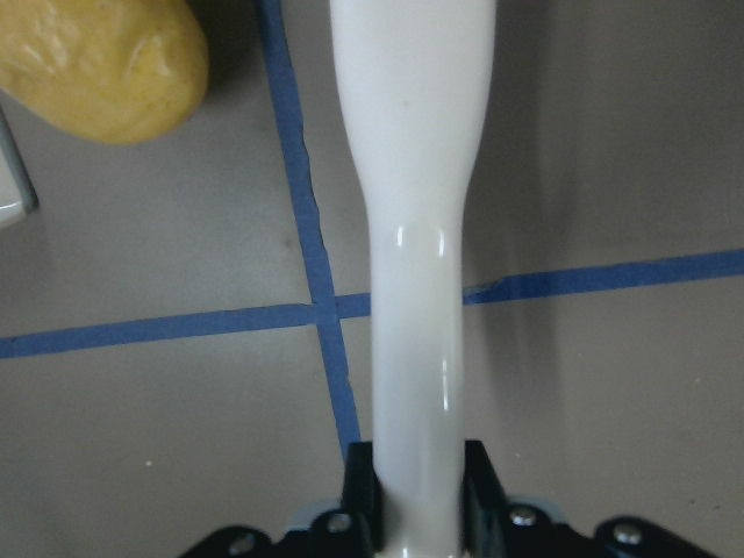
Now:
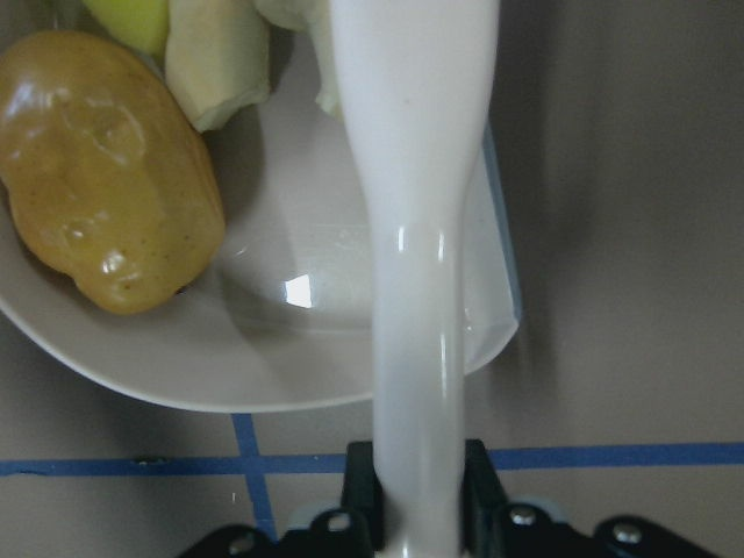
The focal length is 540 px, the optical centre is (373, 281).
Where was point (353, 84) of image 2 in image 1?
moved
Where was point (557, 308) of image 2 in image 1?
[56, 185]
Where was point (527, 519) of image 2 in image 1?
on the gripper
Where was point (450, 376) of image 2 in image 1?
moved
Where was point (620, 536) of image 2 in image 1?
on the gripper
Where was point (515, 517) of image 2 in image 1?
on the gripper
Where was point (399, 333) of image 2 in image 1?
moved
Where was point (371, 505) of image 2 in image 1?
on the gripper
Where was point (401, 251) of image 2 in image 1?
moved
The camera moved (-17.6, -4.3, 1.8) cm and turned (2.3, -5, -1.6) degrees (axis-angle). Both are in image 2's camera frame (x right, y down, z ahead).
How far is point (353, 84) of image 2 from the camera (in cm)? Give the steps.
In image 1: it moved, so can't triangulate
Estimated depth ≈ 12.6 cm
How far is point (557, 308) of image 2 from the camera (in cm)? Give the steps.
In image 1: (56, 185)
Lens distortion: small
Corrected for the turn = (56, 185) rotated by (-2.3, 5, 1.6) degrees = (120, 203)
Shift in x = 120 - 557 = -437 px
Pixels from centre = 120 - 373 = -253 px
Depth = (focal length * move right - pixels from centre * move ahead) / shift = (540 * (-17.6) - (-253) * 1.8) / (-437) = (-9504 - (-455.4)) / (-437) = -9048.6 / (-437) = 20.7 cm
